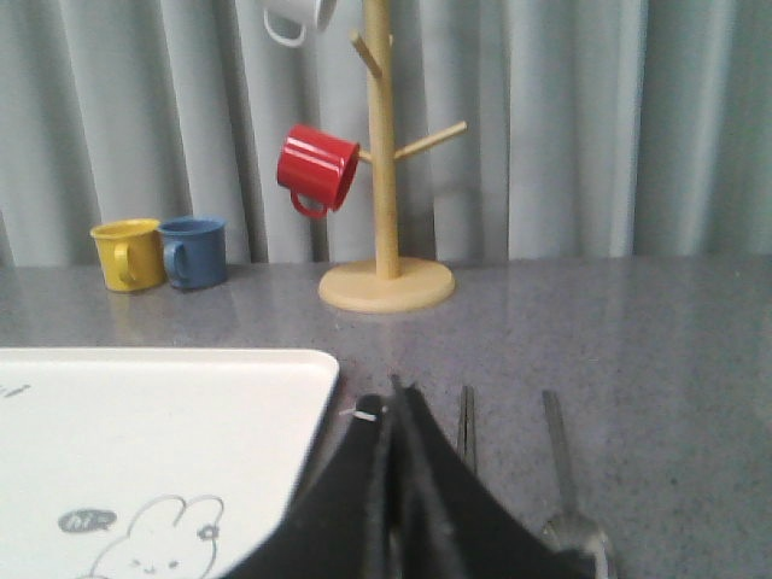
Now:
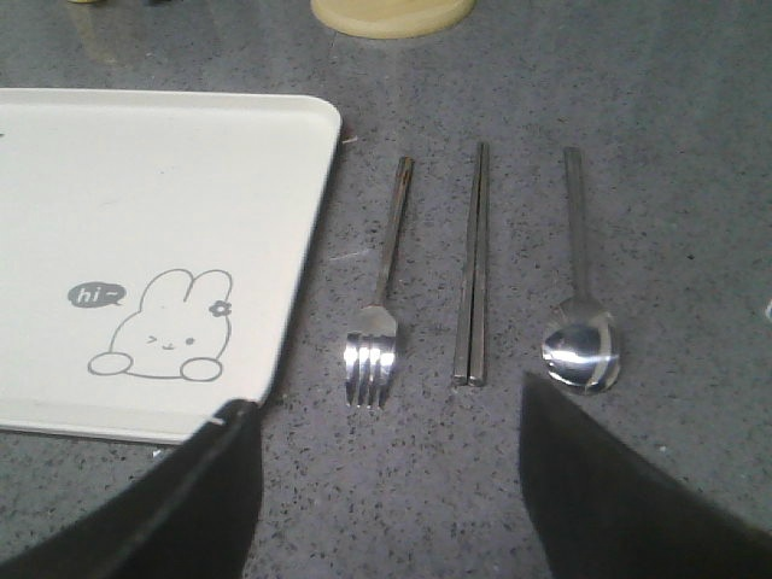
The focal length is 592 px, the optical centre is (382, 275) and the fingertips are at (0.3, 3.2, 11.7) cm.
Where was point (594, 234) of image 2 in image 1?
[577, 462]
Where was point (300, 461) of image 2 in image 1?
out of view
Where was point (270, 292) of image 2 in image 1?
[260, 516]
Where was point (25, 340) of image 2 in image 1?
[8, 563]
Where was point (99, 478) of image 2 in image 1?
out of view
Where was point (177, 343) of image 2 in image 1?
[160, 566]
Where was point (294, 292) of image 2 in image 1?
[283, 515]
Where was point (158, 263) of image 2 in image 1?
[153, 491]
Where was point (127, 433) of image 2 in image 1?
out of view
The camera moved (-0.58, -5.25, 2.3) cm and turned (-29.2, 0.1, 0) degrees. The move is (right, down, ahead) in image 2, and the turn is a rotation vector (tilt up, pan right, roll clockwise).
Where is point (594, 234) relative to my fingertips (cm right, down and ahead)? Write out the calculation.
In image 1: (577, 462)
Lens distortion: small
With the camera's turn undone = (577, 462) rotated by (29.2, -0.1, 0) degrees = (571, 153)
Disparity in y = 153 - 234 = -81 px
Pixels from centre = 153 - 275 = -122 px
Depth = (focal length * move down - pixels from centre * move ahead) / disparity = (592 * (-5.25) - (-122) * 2.3) / (-81) = (-3108 - (-280.6)) / (-81) = -2827.4 / (-81) = 34.9 cm
Right of the camera = (x - centre x) * depth / focal length = (594 - 382) * 34.9 / 592 = 12.5 cm
Down from the camera = (y - centre y) * depth / focal length = (234 - 275) * 34.9 / 592 = -2.4 cm
From the fingertips = (right, down, depth) - fingertips = (12.5, -2.4, 34.9) - (0.3, 3.2, 11.7) = (12.2, -5.6, 23.2) cm
Is that point where the fingertips would close? no
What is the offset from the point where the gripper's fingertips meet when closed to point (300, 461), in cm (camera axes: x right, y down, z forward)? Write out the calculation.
In image 1: out of view, so can't triangulate
Depth ≈ 25.9 cm
Right of the camera = (x - centre x) * depth / focal length = (300 - 382) * 25.9 / 592 = -3.6 cm
Down from the camera = (y - centre y) * depth / focal length = (461 - 275) * 25.9 / 592 = 8.1 cm
From the fingertips = (right, down, depth) - fingertips = (-3.6, 8.1, 25.9) - (0.3, 3.2, 11.7) = (-3.9, 4.9, 14.2) cm
Is that point where the fingertips would close? no
